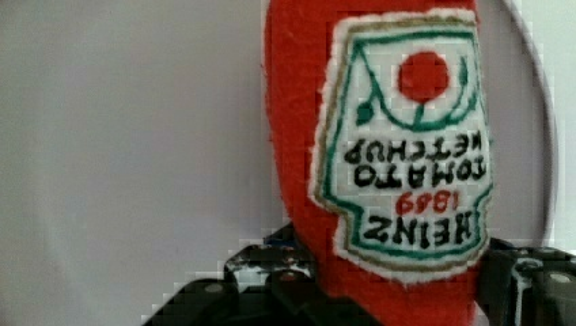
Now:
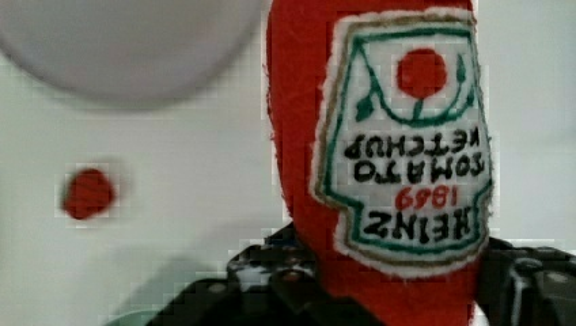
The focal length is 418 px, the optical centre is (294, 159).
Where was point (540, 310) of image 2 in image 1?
on the gripper
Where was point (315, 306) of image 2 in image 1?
on the gripper
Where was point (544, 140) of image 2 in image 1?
out of view
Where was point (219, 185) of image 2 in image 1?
out of view
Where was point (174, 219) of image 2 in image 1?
out of view
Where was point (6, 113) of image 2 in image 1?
out of view
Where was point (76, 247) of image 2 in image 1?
out of view
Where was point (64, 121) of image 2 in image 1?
out of view
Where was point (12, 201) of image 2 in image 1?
out of view
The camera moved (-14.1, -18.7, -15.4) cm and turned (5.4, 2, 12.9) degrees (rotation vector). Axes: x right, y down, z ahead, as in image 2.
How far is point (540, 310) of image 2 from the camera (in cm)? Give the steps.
Match in image 1: it moves with the camera, so can't triangulate
Depth by eye ≈ 9.9 cm
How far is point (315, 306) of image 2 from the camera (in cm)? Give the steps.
Match in image 1: it moves with the camera, so can't triangulate
Depth by eye ≈ 8.7 cm
